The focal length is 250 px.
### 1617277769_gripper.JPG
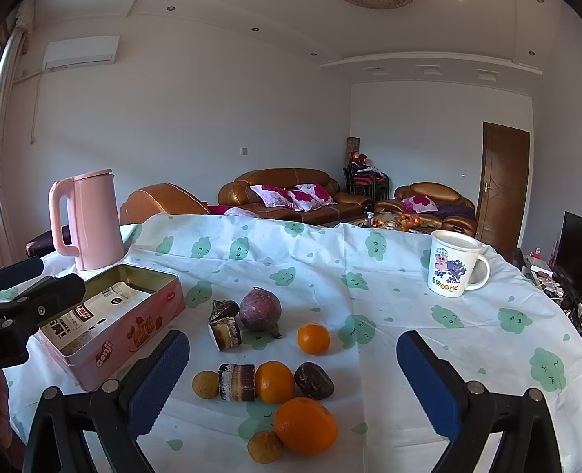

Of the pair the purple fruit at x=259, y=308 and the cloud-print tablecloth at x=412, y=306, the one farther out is the cloud-print tablecloth.
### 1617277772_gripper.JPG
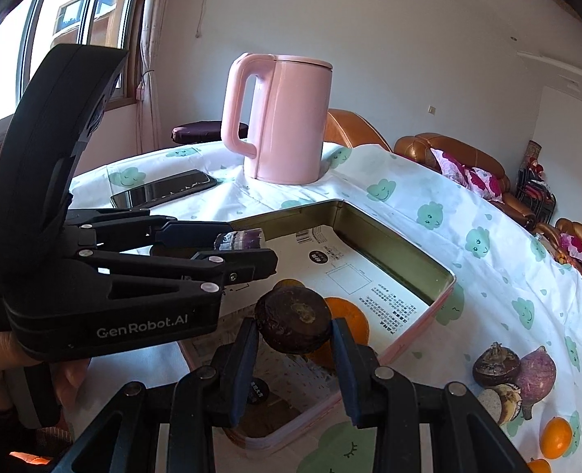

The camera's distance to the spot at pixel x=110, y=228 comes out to 0.120 metres.
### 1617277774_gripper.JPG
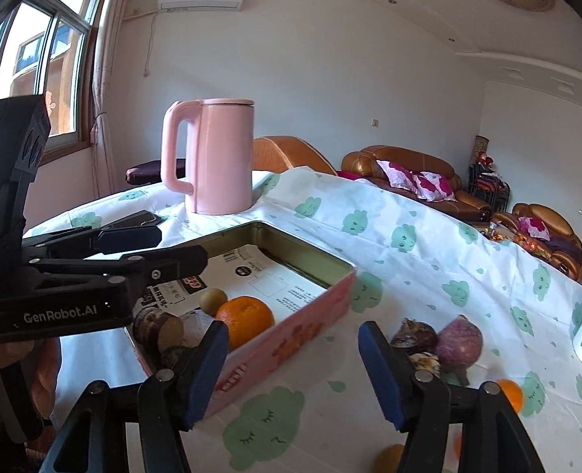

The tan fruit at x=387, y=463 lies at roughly 0.091 metres from the camera.
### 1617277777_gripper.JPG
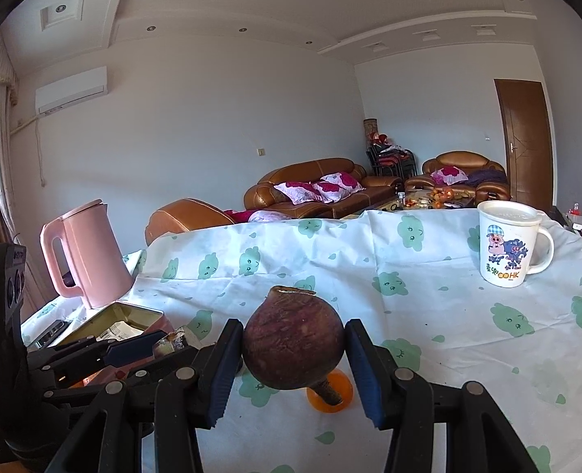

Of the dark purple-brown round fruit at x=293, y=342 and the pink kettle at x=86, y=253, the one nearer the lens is the dark purple-brown round fruit.
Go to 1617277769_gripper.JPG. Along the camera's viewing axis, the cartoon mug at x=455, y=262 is 0.344 metres out.
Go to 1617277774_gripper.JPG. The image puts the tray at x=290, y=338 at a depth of 0.172 metres.
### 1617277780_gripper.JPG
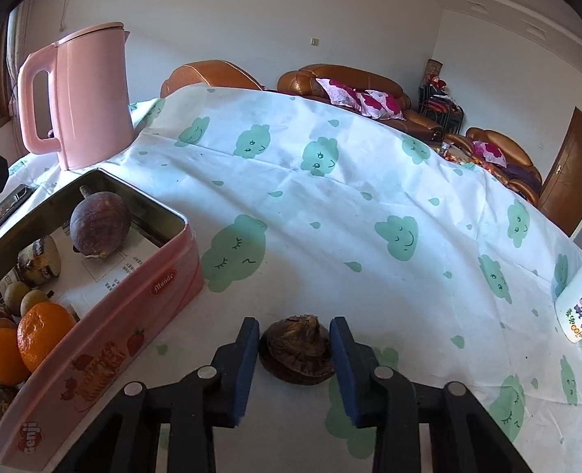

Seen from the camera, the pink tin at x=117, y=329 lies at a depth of 0.094 metres.
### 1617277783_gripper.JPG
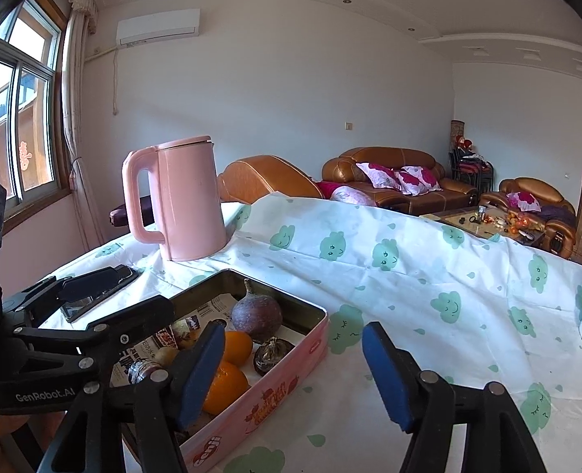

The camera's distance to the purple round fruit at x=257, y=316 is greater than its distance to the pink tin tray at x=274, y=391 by 0.065 metres.
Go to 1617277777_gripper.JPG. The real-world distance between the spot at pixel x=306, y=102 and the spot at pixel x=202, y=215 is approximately 2.854 metres.
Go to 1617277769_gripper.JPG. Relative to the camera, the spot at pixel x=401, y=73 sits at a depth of 3.403 metres.
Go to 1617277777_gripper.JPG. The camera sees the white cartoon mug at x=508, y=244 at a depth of 0.218 metres.
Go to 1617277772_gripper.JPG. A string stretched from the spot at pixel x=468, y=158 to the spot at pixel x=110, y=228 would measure 3.284 metres.
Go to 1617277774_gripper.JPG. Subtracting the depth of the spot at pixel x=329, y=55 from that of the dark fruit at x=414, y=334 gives -1.997 metres.
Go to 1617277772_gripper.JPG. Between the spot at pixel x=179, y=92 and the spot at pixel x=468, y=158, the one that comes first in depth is the spot at pixel x=179, y=92.
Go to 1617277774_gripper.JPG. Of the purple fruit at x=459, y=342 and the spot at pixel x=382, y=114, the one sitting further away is the spot at pixel x=382, y=114.
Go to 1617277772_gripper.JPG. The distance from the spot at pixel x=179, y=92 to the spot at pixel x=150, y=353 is 2.365 metres.
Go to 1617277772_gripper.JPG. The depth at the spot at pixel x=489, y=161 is 2.447 metres.
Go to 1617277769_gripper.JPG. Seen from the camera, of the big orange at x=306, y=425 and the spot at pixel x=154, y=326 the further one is the spot at pixel x=154, y=326.
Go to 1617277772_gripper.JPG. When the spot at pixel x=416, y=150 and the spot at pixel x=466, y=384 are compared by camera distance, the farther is the spot at pixel x=416, y=150.
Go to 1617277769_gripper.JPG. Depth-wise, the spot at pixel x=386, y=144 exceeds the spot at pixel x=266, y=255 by 3.709 metres.
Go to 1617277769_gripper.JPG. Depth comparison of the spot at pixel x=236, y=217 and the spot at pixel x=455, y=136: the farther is the spot at pixel x=455, y=136.
